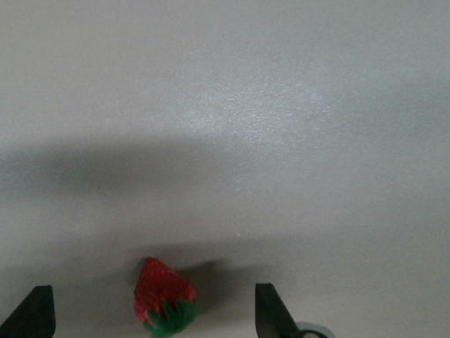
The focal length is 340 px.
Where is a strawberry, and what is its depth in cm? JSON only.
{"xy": [163, 301], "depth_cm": 16.7}
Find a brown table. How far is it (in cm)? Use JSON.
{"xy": [176, 88], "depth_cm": 18.3}
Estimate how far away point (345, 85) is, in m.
0.183
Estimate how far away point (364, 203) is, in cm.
18.8
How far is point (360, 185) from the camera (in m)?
0.187
